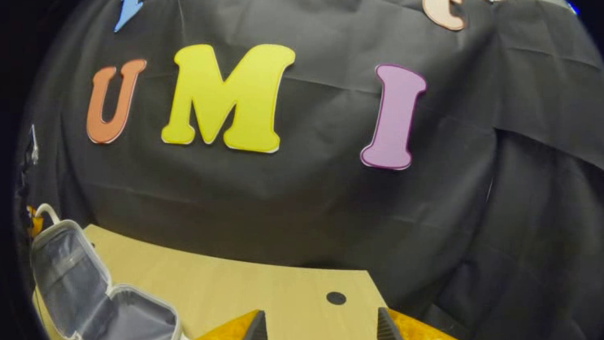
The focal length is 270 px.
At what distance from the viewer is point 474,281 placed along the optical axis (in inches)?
28.64

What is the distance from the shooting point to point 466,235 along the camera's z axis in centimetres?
77.9

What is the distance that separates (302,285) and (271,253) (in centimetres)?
14.2

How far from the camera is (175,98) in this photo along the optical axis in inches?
25.44

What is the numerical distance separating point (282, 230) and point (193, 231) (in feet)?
0.86

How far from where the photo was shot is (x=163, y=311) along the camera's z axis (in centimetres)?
38.8

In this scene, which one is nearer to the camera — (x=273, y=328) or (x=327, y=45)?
(x=273, y=328)

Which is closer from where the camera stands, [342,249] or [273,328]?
[273,328]

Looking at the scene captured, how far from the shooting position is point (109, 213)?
0.70 m

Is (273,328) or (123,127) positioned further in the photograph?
(123,127)

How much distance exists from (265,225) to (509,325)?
91.4 cm

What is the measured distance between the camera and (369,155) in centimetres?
68.2

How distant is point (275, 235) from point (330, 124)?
372 millimetres

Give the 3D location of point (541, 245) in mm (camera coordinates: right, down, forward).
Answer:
(745, 214, 545)

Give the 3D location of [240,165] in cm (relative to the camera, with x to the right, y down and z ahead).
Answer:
(-15.7, -1.8, 67.3)

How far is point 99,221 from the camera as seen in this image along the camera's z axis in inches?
27.73

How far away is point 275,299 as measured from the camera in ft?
1.92
